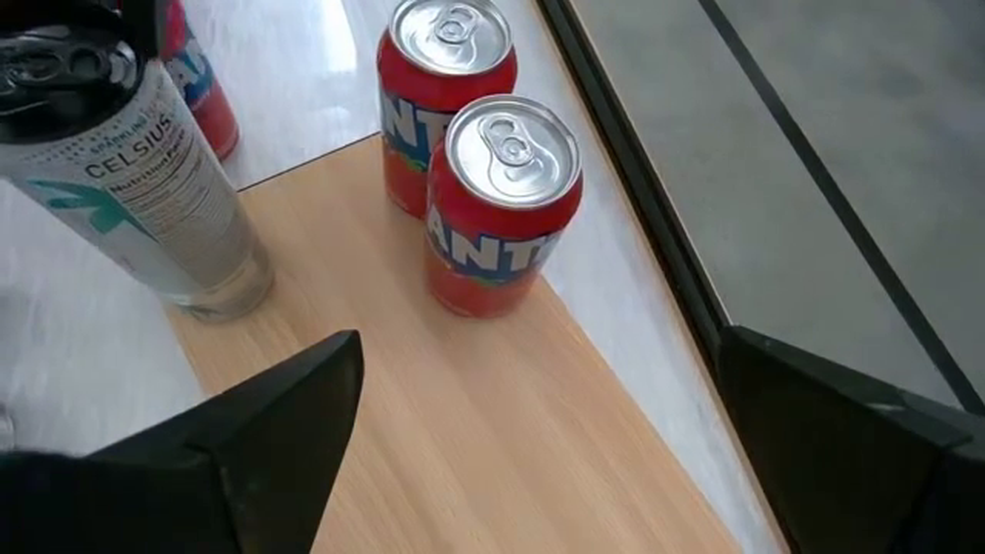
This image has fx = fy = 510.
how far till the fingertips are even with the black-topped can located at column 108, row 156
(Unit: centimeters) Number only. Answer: 5.8
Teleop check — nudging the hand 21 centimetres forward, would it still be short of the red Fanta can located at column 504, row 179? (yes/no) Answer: No.
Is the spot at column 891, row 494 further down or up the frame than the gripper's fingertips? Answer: Down.
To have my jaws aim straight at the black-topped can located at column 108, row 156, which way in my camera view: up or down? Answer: up
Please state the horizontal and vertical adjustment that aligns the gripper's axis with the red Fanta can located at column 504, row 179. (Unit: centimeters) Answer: 0.6 to the left; 2.3 up
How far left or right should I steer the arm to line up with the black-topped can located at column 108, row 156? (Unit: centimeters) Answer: 12.6 to the left
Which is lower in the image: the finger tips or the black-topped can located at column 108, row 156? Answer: The finger tips.
